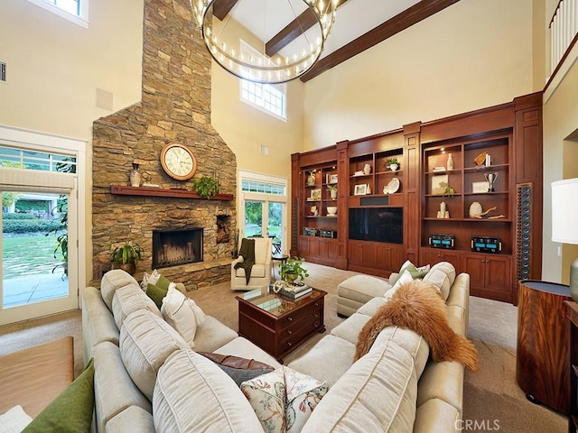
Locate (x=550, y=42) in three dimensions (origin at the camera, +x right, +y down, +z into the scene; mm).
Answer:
(3753, -2495, 3266)

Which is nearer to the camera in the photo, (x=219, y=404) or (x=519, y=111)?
(x=219, y=404)

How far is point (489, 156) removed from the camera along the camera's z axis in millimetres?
3998

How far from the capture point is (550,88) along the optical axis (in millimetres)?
3051

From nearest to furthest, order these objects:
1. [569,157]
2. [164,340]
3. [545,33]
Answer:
[164,340] → [569,157] → [545,33]

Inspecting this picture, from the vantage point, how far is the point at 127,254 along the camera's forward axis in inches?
134

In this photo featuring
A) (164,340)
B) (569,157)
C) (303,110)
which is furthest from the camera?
(303,110)

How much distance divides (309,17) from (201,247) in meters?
5.22

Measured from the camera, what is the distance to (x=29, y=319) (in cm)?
293

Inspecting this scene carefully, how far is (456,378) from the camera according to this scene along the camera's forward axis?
100 centimetres

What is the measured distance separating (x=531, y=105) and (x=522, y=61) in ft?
2.99

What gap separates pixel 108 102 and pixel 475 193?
20.8 feet

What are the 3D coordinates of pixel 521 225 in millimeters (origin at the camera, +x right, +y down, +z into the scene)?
(3533, 130, 3457)

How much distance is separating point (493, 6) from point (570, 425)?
5.85m

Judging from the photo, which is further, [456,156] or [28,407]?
[456,156]

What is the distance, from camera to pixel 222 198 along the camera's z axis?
4.82 m

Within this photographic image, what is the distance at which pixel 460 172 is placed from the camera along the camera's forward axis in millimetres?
4293

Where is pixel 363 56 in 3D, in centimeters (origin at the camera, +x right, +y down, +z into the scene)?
(183, -394, 559)

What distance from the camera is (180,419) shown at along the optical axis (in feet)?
2.19

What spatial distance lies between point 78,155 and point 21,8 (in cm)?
187

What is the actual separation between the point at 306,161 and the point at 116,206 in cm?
450

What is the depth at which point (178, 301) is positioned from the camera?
1.69 m

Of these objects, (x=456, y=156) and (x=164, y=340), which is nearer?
(x=164, y=340)
